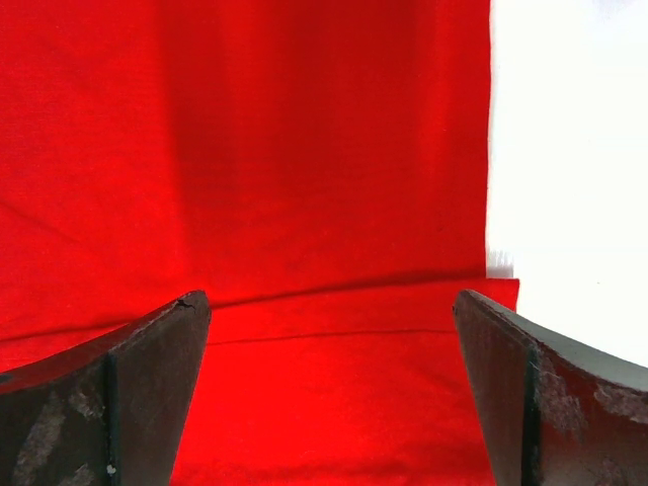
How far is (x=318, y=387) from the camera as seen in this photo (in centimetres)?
23.7

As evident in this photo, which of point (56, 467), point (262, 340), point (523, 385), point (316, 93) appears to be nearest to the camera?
point (56, 467)

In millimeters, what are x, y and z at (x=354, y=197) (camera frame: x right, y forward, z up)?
(15, 207, 21)

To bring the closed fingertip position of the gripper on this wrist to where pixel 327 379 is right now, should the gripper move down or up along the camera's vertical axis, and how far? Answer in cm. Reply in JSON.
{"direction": "down", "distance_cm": 5.3}

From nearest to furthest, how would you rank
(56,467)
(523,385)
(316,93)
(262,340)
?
1. (56,467)
2. (523,385)
3. (316,93)
4. (262,340)

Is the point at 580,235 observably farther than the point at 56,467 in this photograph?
Yes

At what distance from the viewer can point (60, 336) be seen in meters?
0.236

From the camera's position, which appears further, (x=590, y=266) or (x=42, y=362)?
(x=590, y=266)

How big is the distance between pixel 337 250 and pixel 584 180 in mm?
121

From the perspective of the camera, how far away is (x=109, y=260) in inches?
8.77

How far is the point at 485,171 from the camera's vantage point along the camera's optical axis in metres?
0.202

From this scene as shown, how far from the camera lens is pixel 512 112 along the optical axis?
0.634ft

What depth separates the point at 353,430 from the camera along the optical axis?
24.5cm

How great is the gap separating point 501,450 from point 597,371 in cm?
4.3

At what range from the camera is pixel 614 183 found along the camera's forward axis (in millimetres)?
201

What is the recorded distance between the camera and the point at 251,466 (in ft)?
0.841

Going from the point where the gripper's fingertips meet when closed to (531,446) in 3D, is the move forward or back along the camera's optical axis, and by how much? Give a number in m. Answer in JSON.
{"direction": "back", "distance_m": 0.058}

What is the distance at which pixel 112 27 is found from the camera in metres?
0.189

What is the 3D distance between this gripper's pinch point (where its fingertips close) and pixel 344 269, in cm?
7.0

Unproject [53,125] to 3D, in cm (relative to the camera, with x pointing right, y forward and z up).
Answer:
(-12.5, 20.4, 5.4)

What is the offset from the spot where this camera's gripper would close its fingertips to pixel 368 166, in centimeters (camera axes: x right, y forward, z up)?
(1.8, 5.4, 5.5)

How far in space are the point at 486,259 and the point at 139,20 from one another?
0.191 metres

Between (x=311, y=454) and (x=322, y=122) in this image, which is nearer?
(x=322, y=122)

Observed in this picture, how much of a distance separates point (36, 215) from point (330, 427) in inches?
7.45

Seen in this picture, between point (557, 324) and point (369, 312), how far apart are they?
3.87 inches

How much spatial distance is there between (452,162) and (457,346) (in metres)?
0.095

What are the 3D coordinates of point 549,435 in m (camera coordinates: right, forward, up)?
(0.044, 0.083, -0.038)
